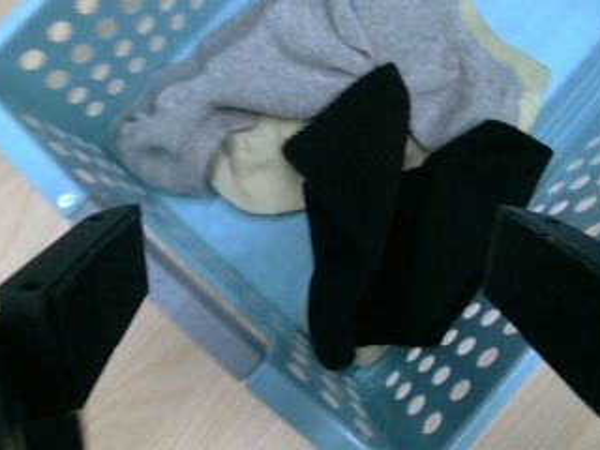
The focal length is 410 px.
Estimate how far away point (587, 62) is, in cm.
22.2
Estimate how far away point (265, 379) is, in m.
0.13
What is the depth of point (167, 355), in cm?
21.3
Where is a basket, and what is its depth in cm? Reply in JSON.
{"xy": [66, 60], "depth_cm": 16.7}
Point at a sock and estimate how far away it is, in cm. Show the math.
Pixel: (345, 152)
Opposite edges: (316, 355), (353, 86)
Size in the image = sqrt((353 - 316)^2 + (355 - 86)^2) = 272 px
Real size ≈ 12.8 cm
Depth = focal length * real size / size in the image = 410 * 12.8 / 272 = 19.3 cm
